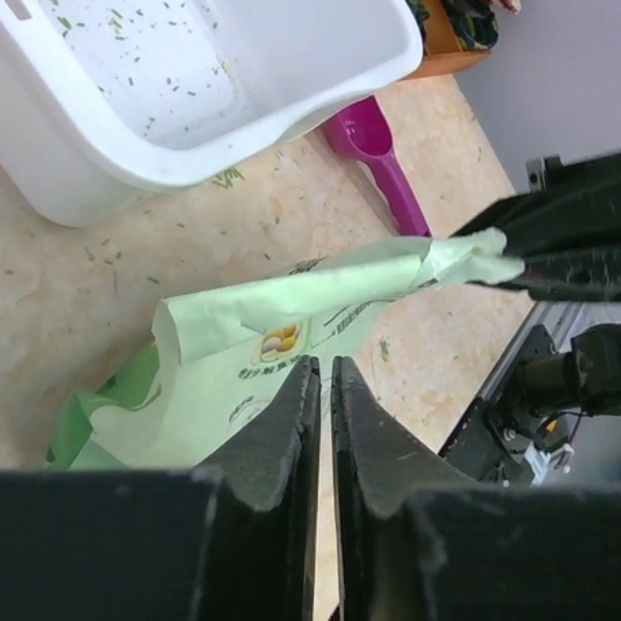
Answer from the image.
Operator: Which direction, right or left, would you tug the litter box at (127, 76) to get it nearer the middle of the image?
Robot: Right
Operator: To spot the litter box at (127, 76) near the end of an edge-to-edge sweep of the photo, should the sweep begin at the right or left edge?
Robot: Right
